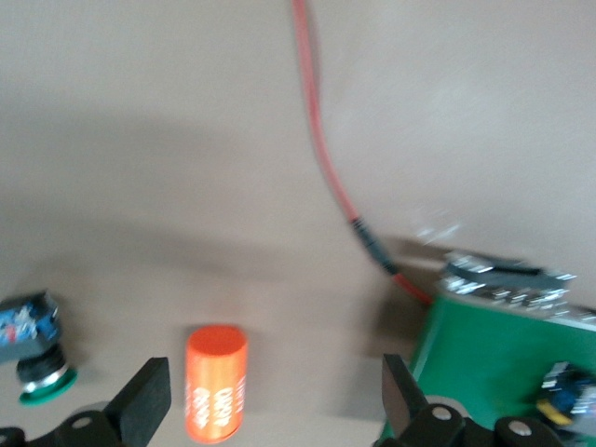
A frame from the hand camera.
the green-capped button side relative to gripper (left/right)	left
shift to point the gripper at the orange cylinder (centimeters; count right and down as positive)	(-5.4, 6.4)
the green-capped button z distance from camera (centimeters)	26.4
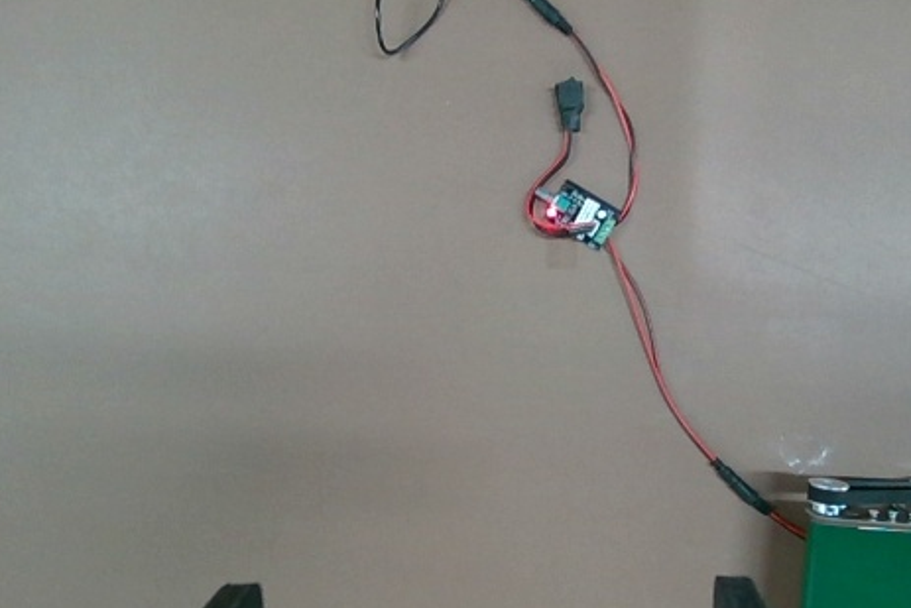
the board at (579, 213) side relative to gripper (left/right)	right
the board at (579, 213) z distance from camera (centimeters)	57.4
